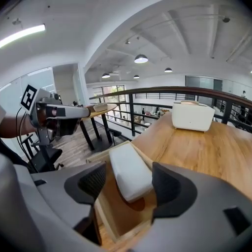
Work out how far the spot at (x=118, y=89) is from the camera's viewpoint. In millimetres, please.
6374 millimetres
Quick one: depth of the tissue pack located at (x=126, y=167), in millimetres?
124 millimetres
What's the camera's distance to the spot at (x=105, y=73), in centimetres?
405.2 centimetres
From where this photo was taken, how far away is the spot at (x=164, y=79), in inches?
194.8 inches
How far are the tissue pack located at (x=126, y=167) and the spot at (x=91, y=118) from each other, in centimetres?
161.7 centimetres
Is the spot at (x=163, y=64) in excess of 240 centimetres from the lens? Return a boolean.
true
